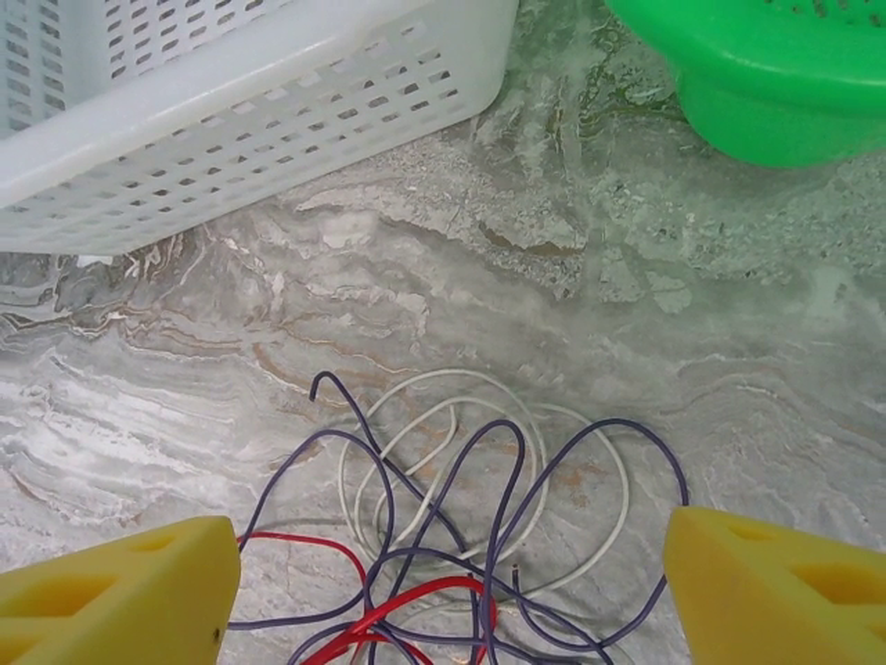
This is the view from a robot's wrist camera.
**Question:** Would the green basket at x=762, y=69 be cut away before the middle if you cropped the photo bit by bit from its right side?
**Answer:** Yes.

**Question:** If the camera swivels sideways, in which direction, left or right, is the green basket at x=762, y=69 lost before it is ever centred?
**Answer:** Left.

